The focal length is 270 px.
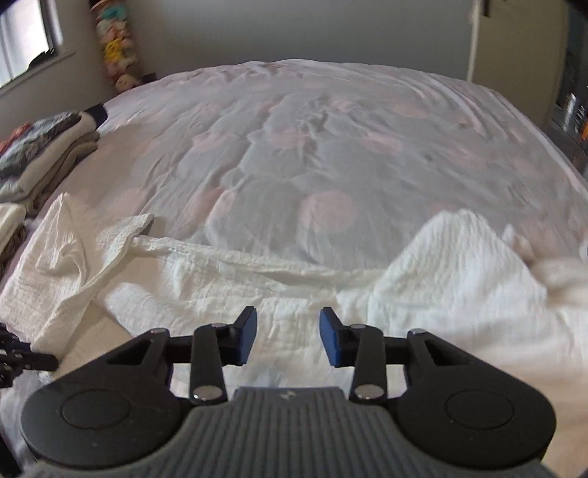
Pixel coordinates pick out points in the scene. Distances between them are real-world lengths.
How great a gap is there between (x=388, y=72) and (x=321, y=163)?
63.7cm

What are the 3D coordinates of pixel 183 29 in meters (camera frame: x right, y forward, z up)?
(-0.749, 1.391, 1.552)

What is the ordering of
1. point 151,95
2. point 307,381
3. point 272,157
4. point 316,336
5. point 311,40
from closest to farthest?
point 307,381 < point 316,336 < point 272,157 < point 151,95 < point 311,40

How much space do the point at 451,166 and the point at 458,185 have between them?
1.97 inches

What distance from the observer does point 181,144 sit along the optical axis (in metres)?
0.470

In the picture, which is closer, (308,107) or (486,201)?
(486,201)

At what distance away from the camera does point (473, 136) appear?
0.419 metres

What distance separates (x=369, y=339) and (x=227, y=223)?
0.259 metres

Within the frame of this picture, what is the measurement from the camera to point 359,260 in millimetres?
265

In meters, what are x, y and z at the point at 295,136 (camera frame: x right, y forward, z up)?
(0.010, 0.435, 0.185)

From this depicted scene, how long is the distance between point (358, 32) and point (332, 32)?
15.7cm

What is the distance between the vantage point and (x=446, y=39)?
1075mm

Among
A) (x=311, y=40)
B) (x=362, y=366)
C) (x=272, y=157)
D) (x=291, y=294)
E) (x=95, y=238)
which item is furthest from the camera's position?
(x=311, y=40)

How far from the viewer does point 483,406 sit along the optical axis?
4.3 centimetres

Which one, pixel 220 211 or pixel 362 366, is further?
pixel 220 211

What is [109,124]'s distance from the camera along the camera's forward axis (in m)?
0.661

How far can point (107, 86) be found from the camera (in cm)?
158.1

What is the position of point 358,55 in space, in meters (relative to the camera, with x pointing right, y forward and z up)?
(0.423, 1.358, 1.182)

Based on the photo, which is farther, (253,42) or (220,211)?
(253,42)

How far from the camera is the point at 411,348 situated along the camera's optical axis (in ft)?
0.260

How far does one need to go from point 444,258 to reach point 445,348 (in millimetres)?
142

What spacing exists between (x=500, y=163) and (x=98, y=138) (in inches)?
36.38

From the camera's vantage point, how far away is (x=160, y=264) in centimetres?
28.0
